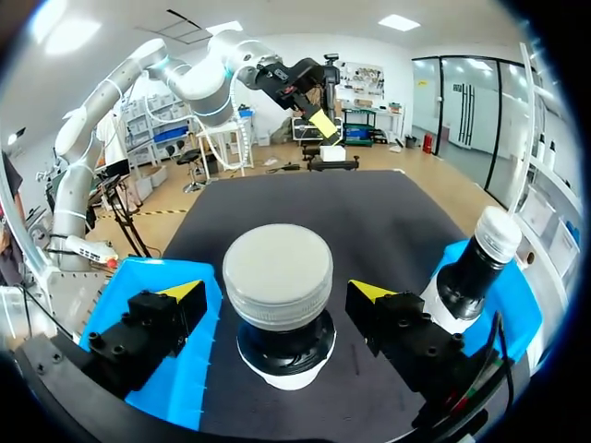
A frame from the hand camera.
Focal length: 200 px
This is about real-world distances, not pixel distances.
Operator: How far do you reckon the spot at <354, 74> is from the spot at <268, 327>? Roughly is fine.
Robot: roughly 465 cm
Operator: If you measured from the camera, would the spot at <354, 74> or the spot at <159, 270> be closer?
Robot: the spot at <159, 270>
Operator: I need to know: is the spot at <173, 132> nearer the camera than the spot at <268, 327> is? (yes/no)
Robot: no
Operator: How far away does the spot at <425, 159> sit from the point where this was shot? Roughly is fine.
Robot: roughly 291 cm
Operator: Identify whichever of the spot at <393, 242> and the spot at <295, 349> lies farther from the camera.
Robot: the spot at <393, 242>
